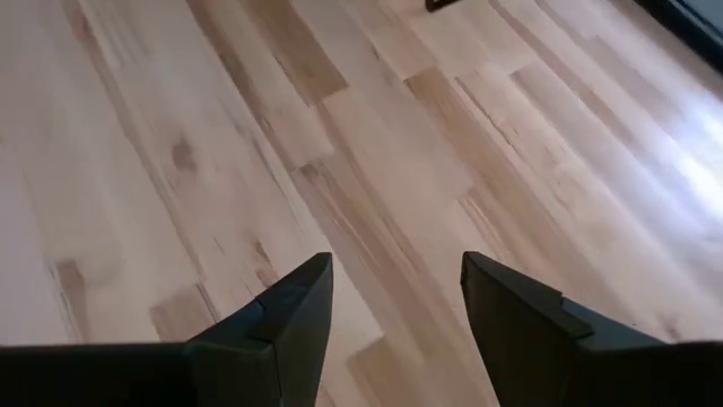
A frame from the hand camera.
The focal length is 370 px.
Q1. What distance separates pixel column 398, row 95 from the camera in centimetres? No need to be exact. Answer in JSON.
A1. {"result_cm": 33}

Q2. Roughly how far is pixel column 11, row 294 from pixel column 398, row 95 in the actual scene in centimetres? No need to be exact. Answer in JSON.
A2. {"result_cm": 33}

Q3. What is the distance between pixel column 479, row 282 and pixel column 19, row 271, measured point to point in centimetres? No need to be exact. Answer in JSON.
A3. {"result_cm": 32}

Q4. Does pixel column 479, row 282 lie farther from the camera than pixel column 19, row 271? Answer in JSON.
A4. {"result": false}

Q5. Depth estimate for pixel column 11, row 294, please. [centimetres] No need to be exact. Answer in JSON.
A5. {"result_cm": 25}

